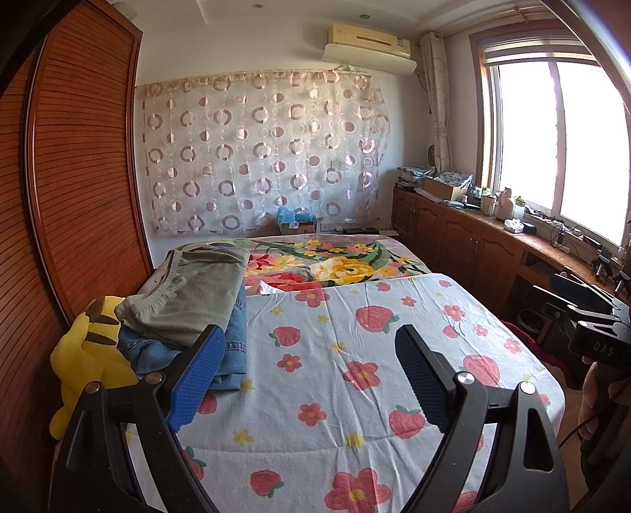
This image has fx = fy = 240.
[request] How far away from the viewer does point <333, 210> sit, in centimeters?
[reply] 213.5 centimeters
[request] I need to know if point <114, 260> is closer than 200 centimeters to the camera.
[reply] Yes
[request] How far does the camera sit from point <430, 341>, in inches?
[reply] 14.3 inches
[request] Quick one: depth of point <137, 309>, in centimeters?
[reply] 25.7 centimeters
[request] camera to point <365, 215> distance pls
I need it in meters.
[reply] 2.202 meters
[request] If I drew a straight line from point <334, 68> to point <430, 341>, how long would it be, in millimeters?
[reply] 2195 millimeters
